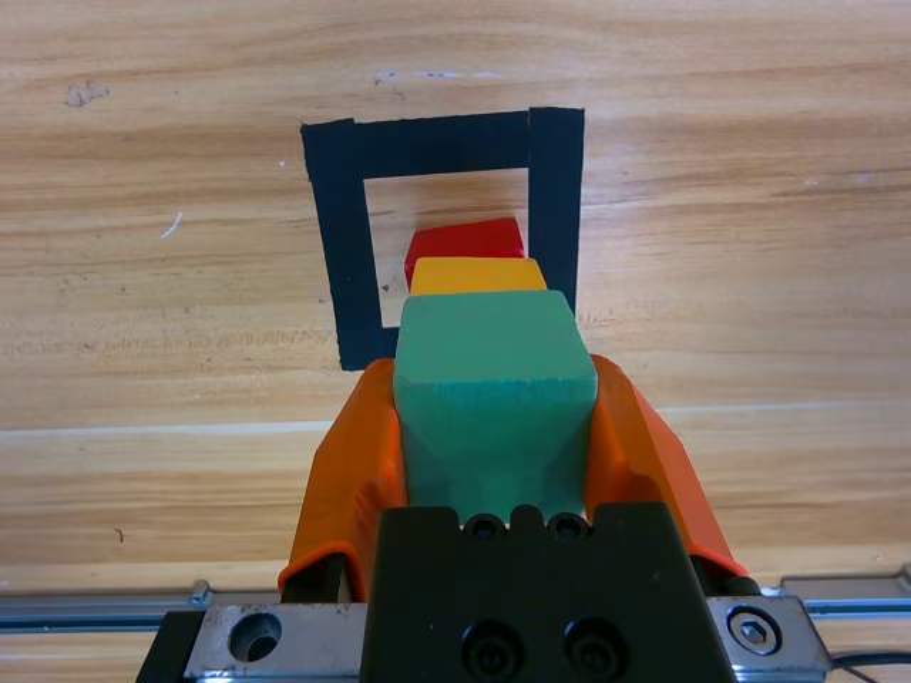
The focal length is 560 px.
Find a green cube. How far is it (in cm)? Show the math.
Pixel: (494, 374)
Opposite edges: (399, 411), (594, 400)
Span in pixels = √((594 - 399)² + (411 - 400)²) = 195 px
Real span ≈ 3.9 cm
Depth = focal length · real span / span in pixels = 560 · 3.9 / 195 = 11.2 cm
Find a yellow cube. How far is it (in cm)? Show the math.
Pixel: (478, 275)
Opposite edges: (412, 276), (543, 276)
Span in pixels = 543 - 412 = 131 px
Real span ≈ 3.9 cm
Depth = focal length · real span / span in pixels = 560 · 3.9 / 131 = 16.7 cm
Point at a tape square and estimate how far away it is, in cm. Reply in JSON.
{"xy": [555, 184], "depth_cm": 21.1}
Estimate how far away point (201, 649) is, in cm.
7.2
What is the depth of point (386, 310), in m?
0.237
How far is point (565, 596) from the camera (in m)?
0.066
